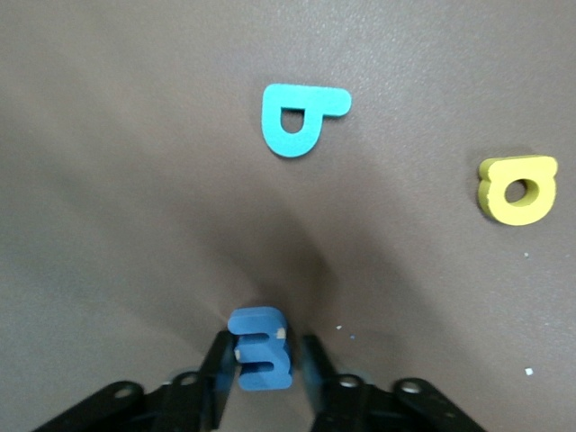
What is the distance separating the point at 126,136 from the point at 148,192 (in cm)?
2.3

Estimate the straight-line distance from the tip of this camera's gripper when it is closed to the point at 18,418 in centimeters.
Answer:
13.2

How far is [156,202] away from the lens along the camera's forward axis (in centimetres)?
14.3

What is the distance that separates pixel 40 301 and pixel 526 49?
0.222m

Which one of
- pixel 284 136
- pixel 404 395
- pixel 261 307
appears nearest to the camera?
pixel 404 395

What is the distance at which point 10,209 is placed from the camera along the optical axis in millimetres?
148

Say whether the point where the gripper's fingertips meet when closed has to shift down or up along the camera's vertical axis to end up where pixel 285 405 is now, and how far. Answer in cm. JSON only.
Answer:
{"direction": "down", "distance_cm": 2.4}

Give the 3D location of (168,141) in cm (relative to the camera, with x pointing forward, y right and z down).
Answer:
(13.7, -4.8, -3.1)

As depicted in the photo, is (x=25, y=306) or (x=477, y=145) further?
(x=25, y=306)

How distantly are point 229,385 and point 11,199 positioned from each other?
12.3cm

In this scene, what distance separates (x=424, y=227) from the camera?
0.451ft

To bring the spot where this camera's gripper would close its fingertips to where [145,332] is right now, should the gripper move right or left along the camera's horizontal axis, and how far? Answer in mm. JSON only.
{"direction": "left", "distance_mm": 56}

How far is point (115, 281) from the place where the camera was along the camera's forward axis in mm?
152

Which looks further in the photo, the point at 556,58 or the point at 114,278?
the point at 114,278

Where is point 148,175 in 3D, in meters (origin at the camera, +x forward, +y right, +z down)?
(0.140, -0.058, -0.018)

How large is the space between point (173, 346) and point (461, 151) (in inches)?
5.78

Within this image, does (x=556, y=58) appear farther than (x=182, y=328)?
No

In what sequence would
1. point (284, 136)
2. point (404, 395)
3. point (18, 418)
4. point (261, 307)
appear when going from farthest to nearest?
point (18, 418) > point (261, 307) > point (284, 136) > point (404, 395)

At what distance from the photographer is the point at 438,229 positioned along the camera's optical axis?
0.450 ft

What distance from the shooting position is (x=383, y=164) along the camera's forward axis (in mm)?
133

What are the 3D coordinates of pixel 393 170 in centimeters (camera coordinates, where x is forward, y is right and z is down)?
(13.3, 3.9, -1.9)

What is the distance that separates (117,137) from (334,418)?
0.126 meters

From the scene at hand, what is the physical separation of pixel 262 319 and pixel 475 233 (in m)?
0.093

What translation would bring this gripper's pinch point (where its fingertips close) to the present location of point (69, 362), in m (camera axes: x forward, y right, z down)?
(0.000, -0.095, 0.005)

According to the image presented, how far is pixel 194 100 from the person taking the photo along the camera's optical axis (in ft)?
0.434

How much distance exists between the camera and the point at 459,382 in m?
0.152

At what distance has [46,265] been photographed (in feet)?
0.502
